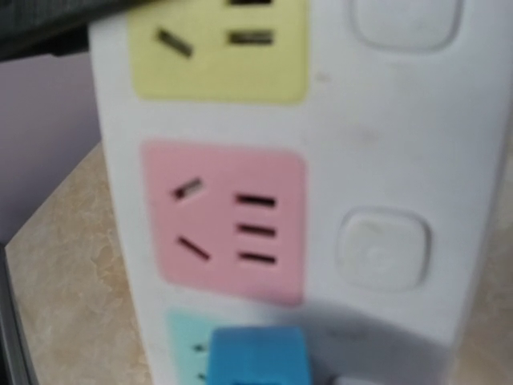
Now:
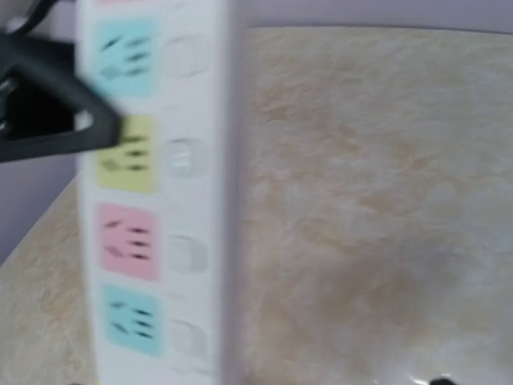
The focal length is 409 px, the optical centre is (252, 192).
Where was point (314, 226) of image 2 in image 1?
out of view
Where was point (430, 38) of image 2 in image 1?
out of view
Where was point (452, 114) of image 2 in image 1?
out of view
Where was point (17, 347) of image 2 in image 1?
[64, 320]
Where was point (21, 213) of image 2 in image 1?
[74, 135]
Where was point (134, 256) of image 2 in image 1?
moved
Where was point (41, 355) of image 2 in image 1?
[98, 342]
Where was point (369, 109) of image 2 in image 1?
out of view
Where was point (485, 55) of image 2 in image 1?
out of view
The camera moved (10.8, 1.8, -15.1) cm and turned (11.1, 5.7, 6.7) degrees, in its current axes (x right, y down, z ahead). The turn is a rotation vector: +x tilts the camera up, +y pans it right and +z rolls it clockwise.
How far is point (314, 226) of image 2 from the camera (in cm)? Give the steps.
Match in image 1: out of view, so can't triangulate
Depth ≈ 38.7 cm
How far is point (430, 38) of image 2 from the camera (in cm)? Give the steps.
Match in image 1: out of view, so can't triangulate
Depth ≈ 47.6 cm
